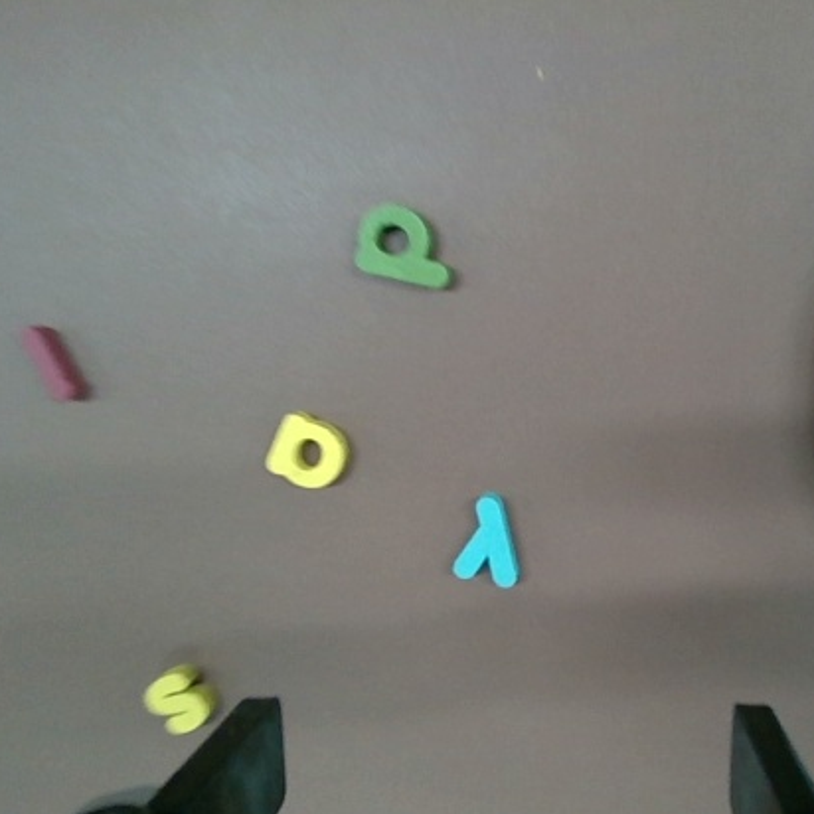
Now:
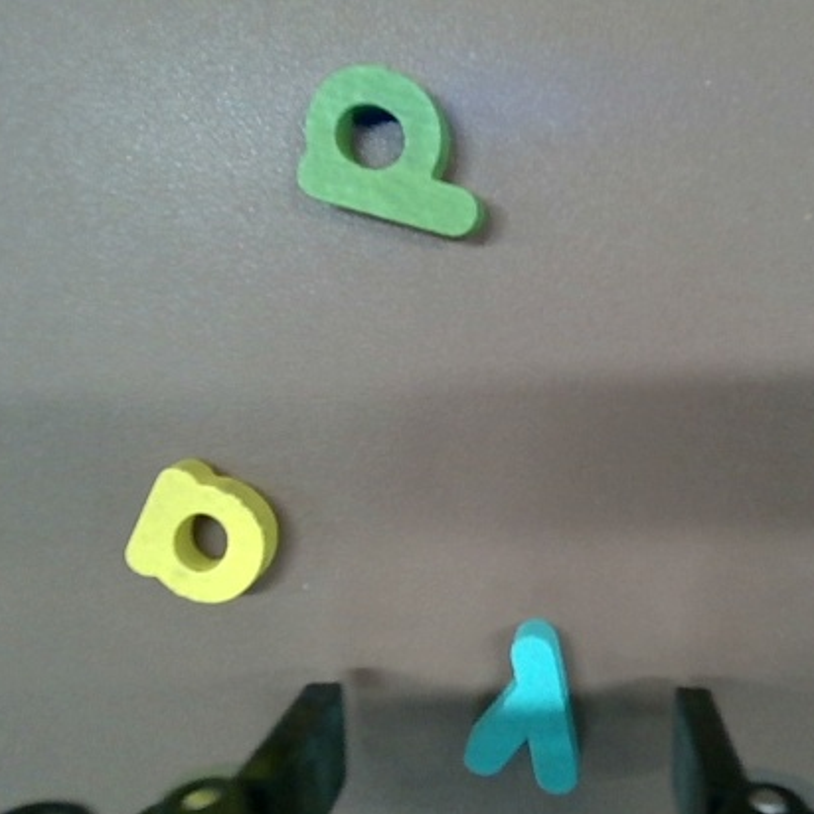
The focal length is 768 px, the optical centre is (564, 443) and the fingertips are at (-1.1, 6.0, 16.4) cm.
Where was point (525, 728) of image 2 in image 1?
[486, 550]
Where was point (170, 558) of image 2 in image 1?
[290, 464]
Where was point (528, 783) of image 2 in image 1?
[489, 581]
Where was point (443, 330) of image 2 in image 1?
[433, 336]
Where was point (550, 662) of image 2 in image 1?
[498, 514]
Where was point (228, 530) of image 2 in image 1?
[322, 447]
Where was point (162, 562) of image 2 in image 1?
[286, 466]
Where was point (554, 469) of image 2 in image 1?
[495, 408]
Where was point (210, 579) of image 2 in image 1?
[313, 475]
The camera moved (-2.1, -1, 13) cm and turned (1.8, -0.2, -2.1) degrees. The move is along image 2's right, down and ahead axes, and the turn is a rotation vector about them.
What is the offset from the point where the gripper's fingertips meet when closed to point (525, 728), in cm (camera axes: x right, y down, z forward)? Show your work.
In image 1: (486, 550)
Lens distortion: small
With the camera's turn undone = (486, 550) rotated by (-1.8, 0.2, 2.1) degrees = (484, 572)
Shift in y = 572 - 728 = -156 px
Pixels from centre = 572 - 443 = 129 px
Depth = (focal length · move down - pixels from centre · move ahead) / shift = (768 · (-1) - 129 · 13) / (-156) = (-768 - 1677) / (-156) = -2445 / (-156) = 15.7 cm
Right of the camera = (x - centre x) · depth / focal length = (525 - 564) · 15.7 / 768 = -0.8 cm
Down from the camera = (y - centre y) · depth / focal length = (728 - 443) · 15.7 / 768 = 5.8 cm
Offset = (right, down, depth) - fingertips = (-0.8, 5.8, 15.7) - (-1.1, 6.0, 16.4) = (0.3, -0.2, -0.7) cm
Would the fingertips close on that exact spot? yes
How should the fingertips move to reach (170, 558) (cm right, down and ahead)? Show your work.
In image 1: (290, 464)
Lens distortion: small
With the camera's turn undone = (290, 464) rotated by (-1.8, 0.2, 2.1) degrees = (292, 478)
Shift in x = 292 - 170 = 122 px
Pixels from centre = 292 - 564 = -272 px
Depth = (focal length · move right - pixels from centre · move ahead) / shift = (768 · (-2.1) - (-272) · 13) / 122 = (-1612.8 - (-3536)) / 122 = 1923.2 / 122 = 15.8 cm
Right of the camera = (x - centre x) · depth / focal length = (170 - 564) · 15.8 / 768 = -8.1 cm
Down from the camera = (y - centre y) · depth / focal length = (558 - 443) · 15.8 / 768 = 2.4 cm
Offset = (right, down, depth) - fingertips = (-8.1, 2.4, 15.8) - (-1.1, 6.0, 16.4) = (-7.0, -3.6, -0.6) cm
Would the fingertips close on that exact spot? no
